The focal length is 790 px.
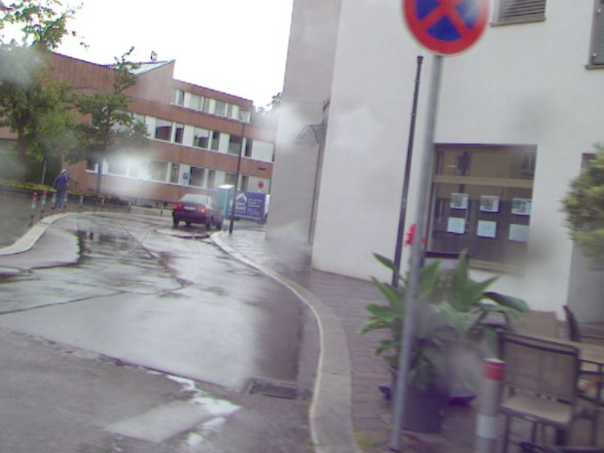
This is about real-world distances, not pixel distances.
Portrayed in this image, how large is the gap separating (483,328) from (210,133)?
208 ft

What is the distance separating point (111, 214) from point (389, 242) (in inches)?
913

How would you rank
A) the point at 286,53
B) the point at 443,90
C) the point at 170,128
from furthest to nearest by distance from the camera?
the point at 170,128, the point at 286,53, the point at 443,90

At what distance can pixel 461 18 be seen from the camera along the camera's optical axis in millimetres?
4800

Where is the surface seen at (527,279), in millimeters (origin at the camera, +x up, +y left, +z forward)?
(-905, -4029, 14178)

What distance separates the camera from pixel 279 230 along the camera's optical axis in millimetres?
30848

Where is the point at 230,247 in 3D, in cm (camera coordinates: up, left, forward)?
(-58, 207, 2303)

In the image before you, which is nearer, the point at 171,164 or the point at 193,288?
the point at 193,288

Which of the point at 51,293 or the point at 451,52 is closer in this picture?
the point at 451,52

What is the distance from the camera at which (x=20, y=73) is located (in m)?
37.3

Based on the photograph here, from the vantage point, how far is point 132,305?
31.7 ft

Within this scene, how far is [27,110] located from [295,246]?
19849mm

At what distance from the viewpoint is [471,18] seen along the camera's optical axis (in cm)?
483

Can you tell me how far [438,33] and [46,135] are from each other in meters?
40.1

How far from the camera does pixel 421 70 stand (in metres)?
16.0

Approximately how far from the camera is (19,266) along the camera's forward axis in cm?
1211

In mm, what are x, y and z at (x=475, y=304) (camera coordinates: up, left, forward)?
(-510, -1199, 5467)

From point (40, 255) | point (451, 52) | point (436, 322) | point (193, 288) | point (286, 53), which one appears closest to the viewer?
point (451, 52)

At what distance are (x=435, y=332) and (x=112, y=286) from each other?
6.88m

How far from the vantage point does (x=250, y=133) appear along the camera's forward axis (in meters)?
70.7

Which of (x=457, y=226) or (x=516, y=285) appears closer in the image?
(x=516, y=285)

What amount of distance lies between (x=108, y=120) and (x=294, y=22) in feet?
63.7

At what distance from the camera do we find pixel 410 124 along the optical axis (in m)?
16.5
